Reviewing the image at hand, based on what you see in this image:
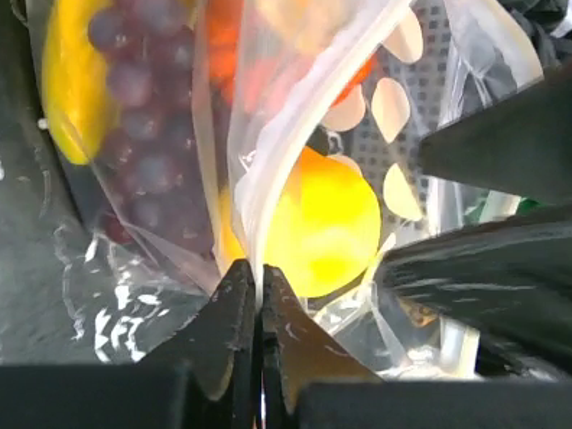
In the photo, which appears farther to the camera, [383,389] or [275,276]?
[275,276]

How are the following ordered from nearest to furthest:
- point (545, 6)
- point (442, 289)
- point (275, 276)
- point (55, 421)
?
point (55, 421) < point (275, 276) < point (442, 289) < point (545, 6)

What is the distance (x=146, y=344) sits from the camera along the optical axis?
0.35 metres

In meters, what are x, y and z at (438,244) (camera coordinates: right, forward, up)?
(0.040, 0.151, -0.008)

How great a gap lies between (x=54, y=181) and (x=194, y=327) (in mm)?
219

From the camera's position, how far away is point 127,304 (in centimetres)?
33.6

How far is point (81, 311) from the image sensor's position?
312mm

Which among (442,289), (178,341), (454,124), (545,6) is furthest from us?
(545,6)

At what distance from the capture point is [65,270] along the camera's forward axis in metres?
0.30

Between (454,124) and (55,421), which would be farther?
(454,124)

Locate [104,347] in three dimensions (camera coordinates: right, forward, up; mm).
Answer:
(-106, 328, -78)

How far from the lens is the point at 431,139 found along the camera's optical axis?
8.65 inches

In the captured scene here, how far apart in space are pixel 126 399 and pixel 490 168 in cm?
20.4

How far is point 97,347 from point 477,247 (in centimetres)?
24.9

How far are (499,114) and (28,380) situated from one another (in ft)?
0.65

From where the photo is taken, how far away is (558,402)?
0.03 m

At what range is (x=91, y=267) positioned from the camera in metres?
0.31

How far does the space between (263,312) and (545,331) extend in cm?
8.6

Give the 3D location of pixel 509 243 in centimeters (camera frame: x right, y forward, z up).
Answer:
(5.5, 14.0, -0.7)

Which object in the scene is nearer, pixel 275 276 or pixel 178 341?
pixel 178 341

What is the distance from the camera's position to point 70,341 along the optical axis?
310 mm

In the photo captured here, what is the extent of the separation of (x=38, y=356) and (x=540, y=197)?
256 mm

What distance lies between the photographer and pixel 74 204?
297mm
